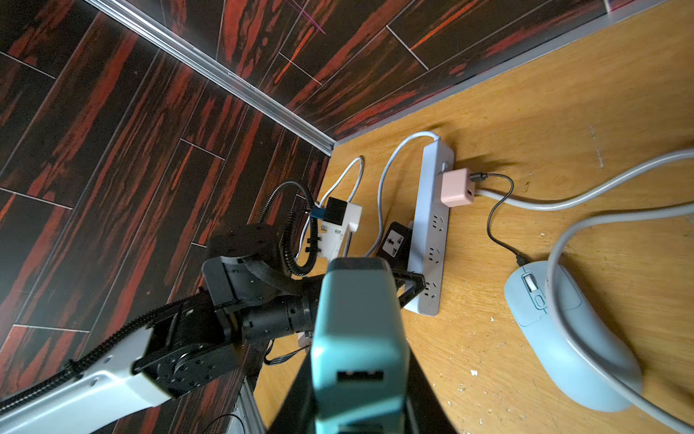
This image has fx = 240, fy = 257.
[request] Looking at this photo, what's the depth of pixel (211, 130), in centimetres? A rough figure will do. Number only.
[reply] 67
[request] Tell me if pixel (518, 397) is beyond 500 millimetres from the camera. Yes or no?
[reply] no
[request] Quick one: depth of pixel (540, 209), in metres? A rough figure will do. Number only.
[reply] 0.26
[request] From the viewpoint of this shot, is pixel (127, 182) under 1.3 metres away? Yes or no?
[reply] yes
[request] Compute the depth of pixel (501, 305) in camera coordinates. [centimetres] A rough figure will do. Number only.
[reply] 27
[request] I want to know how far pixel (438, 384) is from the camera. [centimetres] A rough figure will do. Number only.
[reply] 29
